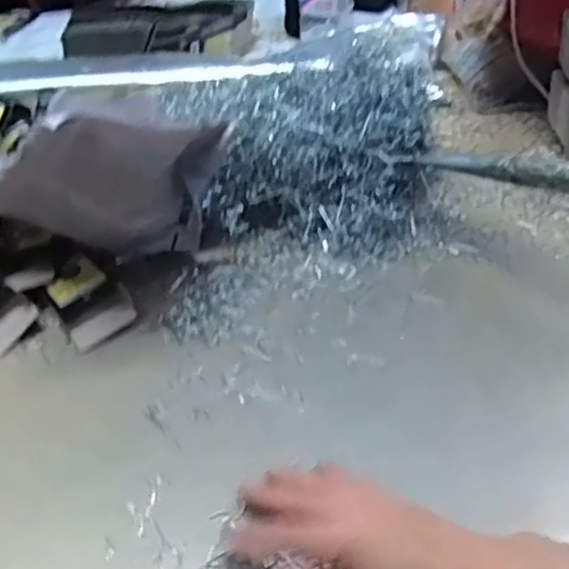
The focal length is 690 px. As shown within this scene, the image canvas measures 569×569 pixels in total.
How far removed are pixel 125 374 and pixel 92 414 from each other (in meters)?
0.039

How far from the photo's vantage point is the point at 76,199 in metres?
0.551

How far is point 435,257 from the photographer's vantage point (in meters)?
0.622

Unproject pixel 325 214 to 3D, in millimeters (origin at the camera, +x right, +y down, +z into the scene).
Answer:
(38, -64, 633)

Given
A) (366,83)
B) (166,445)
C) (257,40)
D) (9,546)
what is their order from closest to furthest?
(9,546), (166,445), (366,83), (257,40)

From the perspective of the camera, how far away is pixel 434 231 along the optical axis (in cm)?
64.7

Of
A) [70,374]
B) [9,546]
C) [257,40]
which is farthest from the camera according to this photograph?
[257,40]

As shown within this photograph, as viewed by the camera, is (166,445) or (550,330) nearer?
(166,445)

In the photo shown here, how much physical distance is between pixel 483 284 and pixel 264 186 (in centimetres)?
21.3

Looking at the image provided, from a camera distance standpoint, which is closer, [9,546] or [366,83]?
[9,546]

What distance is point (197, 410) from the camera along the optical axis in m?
0.505

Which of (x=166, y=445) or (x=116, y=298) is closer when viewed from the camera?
(x=166, y=445)

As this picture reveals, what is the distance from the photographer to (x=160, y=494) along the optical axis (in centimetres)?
45.9

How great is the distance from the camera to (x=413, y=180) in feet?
2.281

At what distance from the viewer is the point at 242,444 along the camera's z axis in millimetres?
480

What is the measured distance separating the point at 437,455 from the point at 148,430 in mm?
202

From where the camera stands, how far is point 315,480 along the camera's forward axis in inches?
17.44

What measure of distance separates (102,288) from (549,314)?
1.219ft

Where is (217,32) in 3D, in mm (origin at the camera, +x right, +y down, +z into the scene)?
(-91, -342, 927)

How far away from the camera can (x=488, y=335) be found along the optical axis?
54.8cm

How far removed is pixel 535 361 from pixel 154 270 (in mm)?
333

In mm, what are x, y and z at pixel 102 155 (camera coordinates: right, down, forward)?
(-133, -94, 503)

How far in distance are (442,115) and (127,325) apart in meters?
0.468
